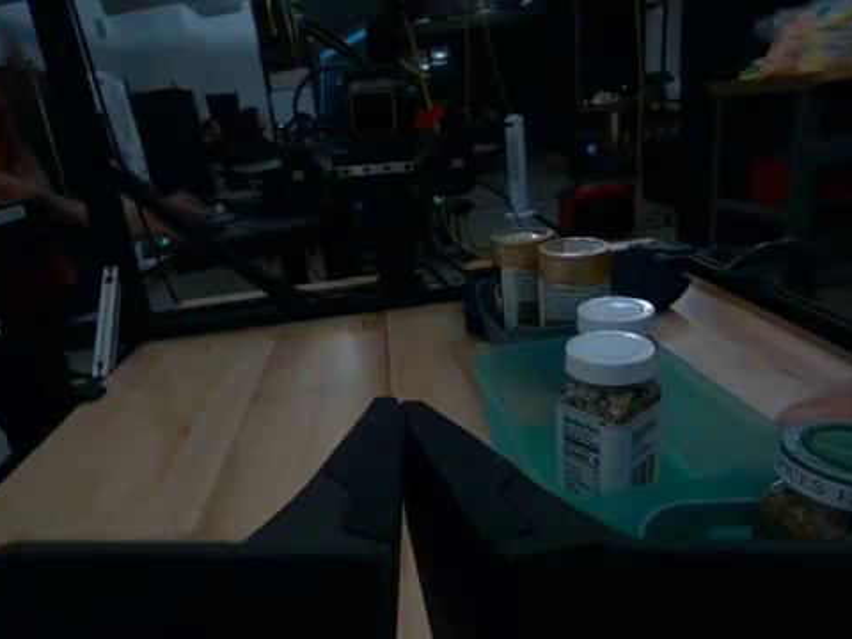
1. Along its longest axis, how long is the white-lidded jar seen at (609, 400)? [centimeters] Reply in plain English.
Measured end to end, the white-lidded jar seen at (609, 400) is approximately 8.7 cm.
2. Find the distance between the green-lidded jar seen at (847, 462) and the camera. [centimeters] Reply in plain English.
The green-lidded jar seen at (847, 462) sits 18.5 cm from the camera.
